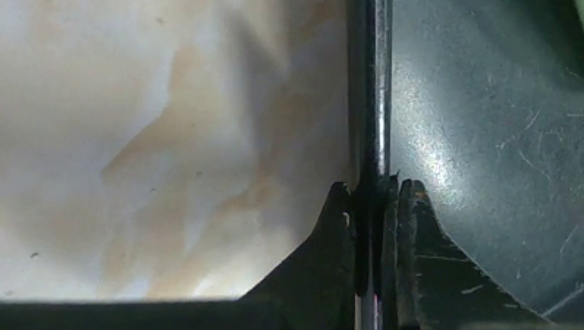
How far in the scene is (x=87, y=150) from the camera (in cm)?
11.9

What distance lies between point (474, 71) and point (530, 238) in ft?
0.250

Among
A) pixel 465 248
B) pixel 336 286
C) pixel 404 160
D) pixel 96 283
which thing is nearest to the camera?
pixel 336 286

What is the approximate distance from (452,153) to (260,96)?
59 millimetres

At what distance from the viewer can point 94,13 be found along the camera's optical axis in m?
0.107

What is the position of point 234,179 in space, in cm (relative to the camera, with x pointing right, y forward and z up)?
(-1.2, 13.9, -0.3)

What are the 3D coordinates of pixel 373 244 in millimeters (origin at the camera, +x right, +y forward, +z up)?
(14, 107, -13)

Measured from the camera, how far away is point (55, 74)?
0.360 feet

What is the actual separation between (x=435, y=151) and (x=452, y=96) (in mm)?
15

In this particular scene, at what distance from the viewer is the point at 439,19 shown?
140 mm

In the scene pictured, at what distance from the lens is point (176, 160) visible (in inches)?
5.11

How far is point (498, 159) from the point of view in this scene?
17.5 cm

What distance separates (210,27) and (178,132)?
0.022 m

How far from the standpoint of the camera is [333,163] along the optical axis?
0.152 m

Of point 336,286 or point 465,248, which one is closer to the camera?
point 336,286

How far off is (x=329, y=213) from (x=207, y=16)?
0.044 m

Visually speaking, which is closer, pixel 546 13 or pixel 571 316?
pixel 546 13

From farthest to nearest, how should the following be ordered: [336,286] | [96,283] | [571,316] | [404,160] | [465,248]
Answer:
[571,316], [465,248], [404,160], [96,283], [336,286]

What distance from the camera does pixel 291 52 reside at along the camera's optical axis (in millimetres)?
130

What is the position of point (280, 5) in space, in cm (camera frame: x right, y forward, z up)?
(-0.2, 12.4, 3.1)

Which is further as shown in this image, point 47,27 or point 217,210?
point 217,210

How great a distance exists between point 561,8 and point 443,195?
60mm

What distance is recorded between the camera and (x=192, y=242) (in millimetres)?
142
